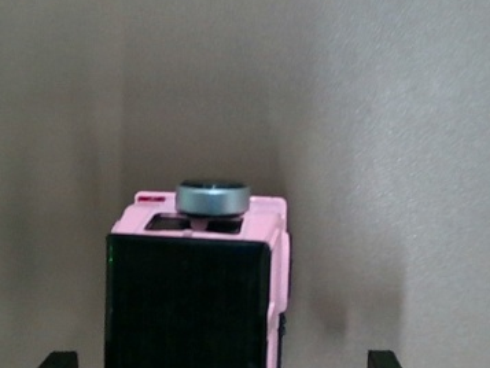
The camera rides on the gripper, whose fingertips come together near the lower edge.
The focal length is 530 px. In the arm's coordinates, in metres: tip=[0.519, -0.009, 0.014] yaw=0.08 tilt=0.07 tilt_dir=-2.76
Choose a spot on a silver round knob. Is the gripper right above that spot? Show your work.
Silver round knob: at (212, 197)
Spot straight below the gripper: (223, 365)
Gap right in the image ≈ 0.001 m
Gap up in the image ≈ 0.056 m
Image right, in the arm's axes = (cos(yaw), sin(yaw)) = (cos(0.08), sin(0.08)) = (0.997, 0.080)
Image up, in the arm's axes = (-sin(yaw), cos(yaw)) = (-0.080, 0.997)
Move = gap right × image right + gap up × image up = 0.001 × (0.997, 0.080) + 0.056 × (-0.080, 0.997) = (-0.003, 0.056) m
Goal = tip + move = (0.519, -0.009) + (-0.003, 0.056) = (0.516, 0.047) m
Distance to move = √((-0.003)² + 0.056²) = 0.056 m
Lined up (within 0.02 m)? 0.056 ≥ 0.02, so no
